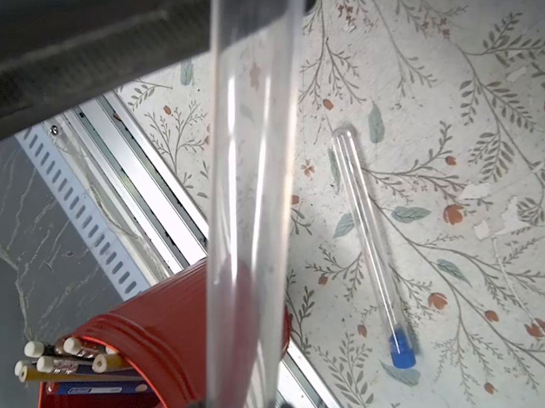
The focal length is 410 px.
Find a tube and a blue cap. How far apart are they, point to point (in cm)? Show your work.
Tube: at (343, 136), depth ≈ 28.5 cm
Blue cap: at (400, 347), depth ≈ 28.3 cm
Offset across the image ≈ 14.0 cm
Depth offset = 28.5 - 28.3 = 0.2 cm
Total distance = √(offset across the image² + depth offset²) = √(14.0² + 0.2²) = 14.0 cm
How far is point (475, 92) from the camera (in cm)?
25.1
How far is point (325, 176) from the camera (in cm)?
30.0
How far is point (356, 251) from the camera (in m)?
0.299
